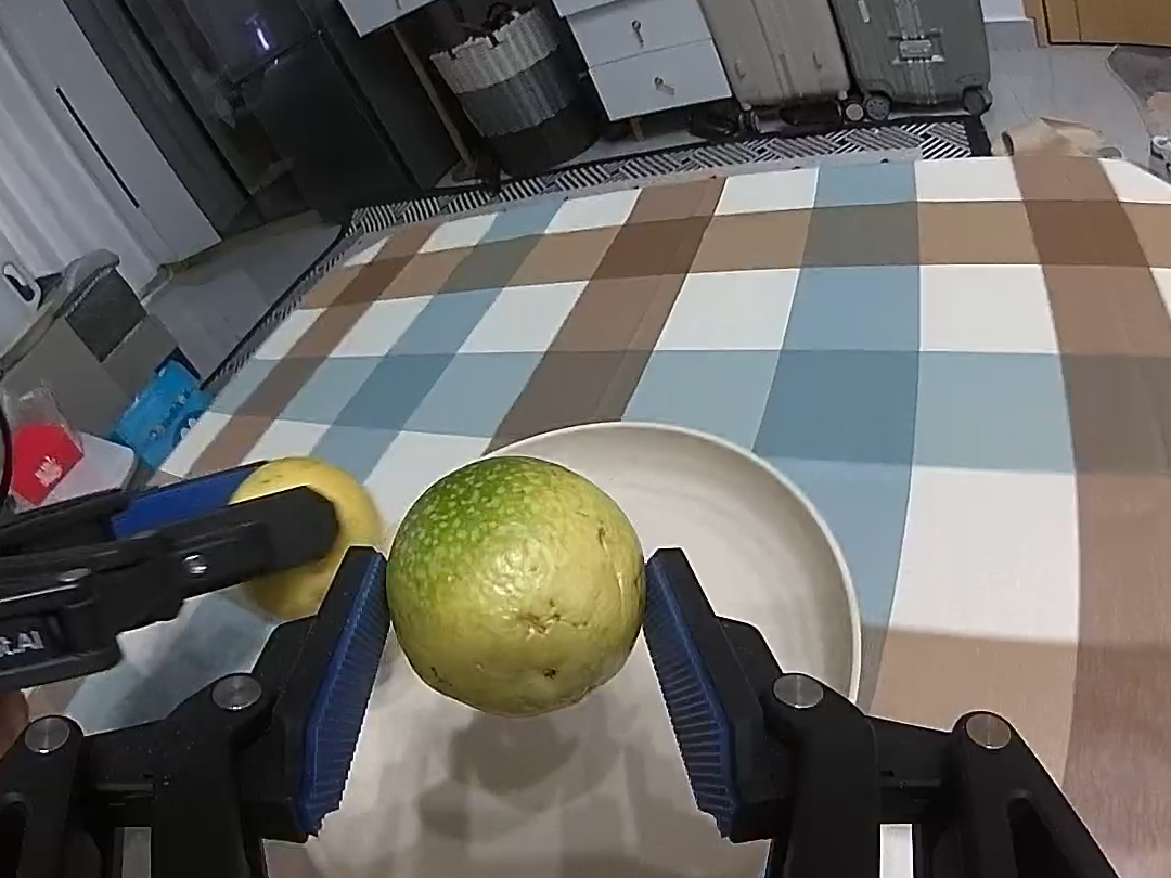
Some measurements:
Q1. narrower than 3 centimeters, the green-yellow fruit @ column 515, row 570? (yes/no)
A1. No

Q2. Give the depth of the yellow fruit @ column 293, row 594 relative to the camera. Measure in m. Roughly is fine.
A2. Approximately 0.17 meters.

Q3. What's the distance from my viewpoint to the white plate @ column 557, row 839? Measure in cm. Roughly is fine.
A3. Roughly 17 centimeters from the viewpoint.

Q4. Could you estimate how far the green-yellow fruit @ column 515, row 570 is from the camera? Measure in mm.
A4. Looks like 101 millimeters.

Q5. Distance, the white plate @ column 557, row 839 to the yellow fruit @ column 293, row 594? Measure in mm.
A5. They're about 109 millimeters apart.

